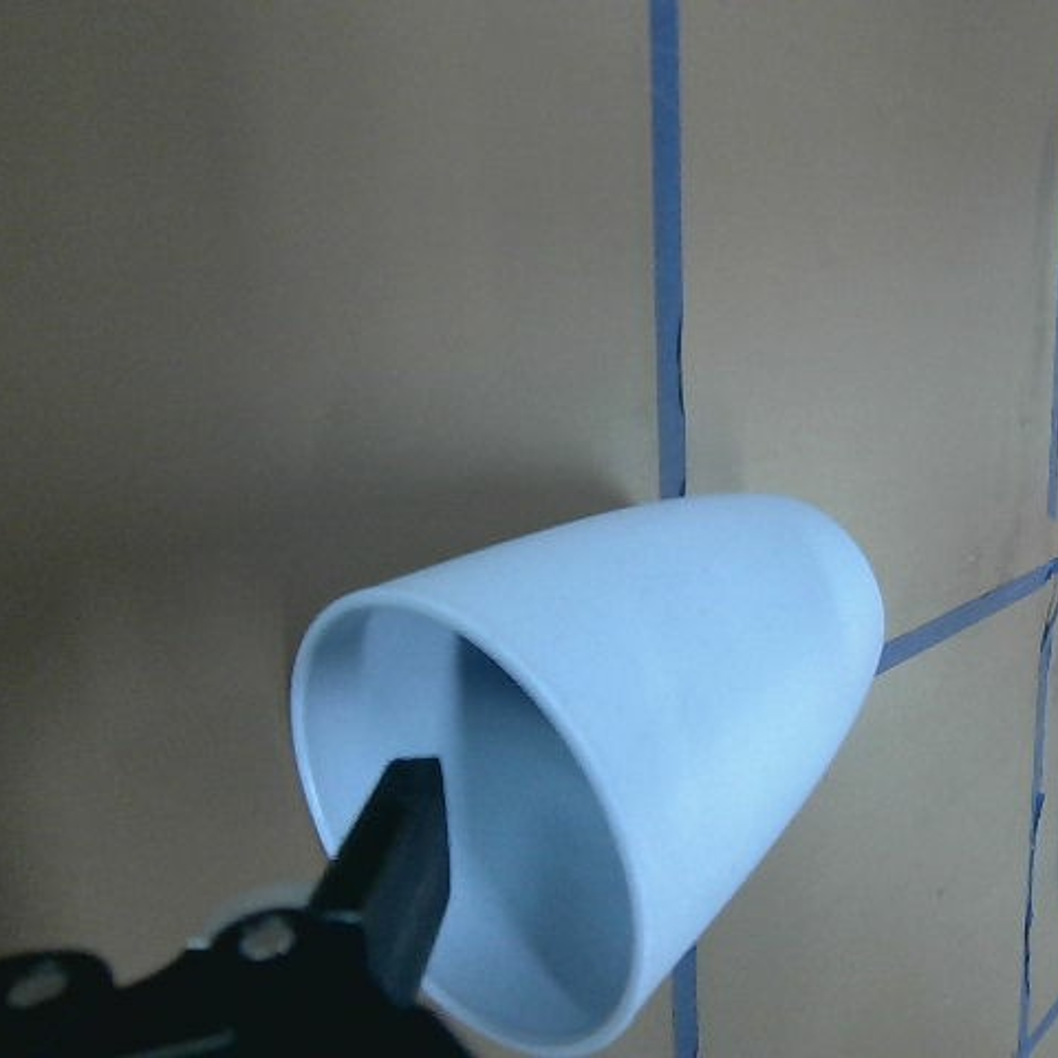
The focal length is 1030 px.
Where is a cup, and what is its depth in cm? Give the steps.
Location: (633, 684)
Opposite edges: (539, 533), (680, 958)
Size in pixels = √((680 − 539)² + (958 − 533)²) = 448 px
True size ≈ 7.5 cm
Depth = focal length × true size / size in pixels = 1030 × 7.5 / 448 = 17.2 cm
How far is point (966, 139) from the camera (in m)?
0.352
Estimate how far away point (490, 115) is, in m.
0.208
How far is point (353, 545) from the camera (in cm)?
19.6
